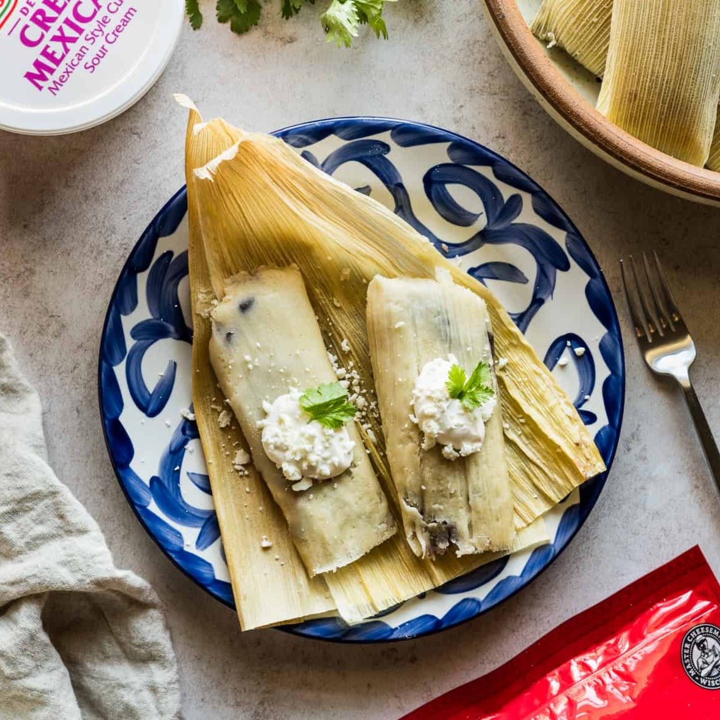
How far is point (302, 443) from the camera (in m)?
0.738
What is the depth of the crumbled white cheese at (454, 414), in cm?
73.3
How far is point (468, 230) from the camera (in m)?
0.768
